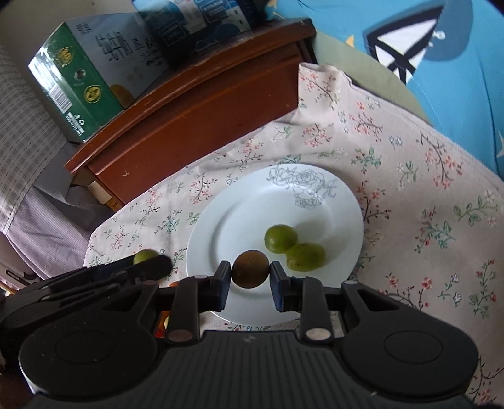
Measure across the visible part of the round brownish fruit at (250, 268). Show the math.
Actual size ≈ 2.4 cm
Endpoints: (249, 288), (251, 250)
Size in pixels = √((251 − 249)² + (288 − 250)²) = 38 px
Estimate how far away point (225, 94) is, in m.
0.335
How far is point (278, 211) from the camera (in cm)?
27.6
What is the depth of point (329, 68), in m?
0.271
